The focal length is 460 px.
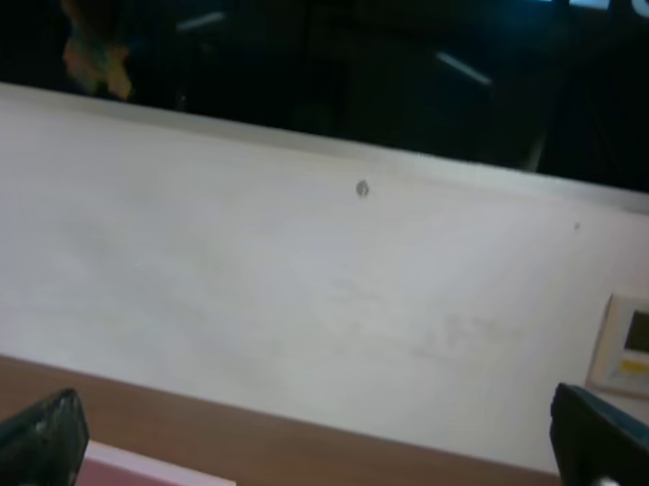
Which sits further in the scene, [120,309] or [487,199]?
[120,309]

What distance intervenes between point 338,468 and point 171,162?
1.468ft

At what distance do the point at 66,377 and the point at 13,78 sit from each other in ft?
1.399

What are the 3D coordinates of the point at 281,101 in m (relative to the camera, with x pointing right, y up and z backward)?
(-0.059, 0.190, -0.618)

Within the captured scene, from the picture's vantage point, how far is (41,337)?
2.157ft

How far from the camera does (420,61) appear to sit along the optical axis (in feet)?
1.990

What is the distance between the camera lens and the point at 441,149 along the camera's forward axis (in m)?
0.619

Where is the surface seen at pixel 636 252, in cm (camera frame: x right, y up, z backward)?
(40.1, -1.2, -60.3)

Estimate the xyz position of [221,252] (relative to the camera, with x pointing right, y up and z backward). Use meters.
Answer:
(-0.142, -0.013, -0.628)

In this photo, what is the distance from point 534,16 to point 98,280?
68.3cm

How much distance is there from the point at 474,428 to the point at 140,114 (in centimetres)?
62.7

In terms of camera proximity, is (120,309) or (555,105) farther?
(120,309)

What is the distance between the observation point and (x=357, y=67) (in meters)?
0.610

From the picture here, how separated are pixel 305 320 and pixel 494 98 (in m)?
0.386

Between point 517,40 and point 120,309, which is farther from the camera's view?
point 120,309

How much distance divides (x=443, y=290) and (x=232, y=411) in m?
0.335

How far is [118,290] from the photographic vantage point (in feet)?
2.109

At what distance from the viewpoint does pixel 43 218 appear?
637 mm

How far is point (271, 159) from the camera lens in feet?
2.007

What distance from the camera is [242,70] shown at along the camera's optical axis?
61.5cm

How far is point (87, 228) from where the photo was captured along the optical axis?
635 mm
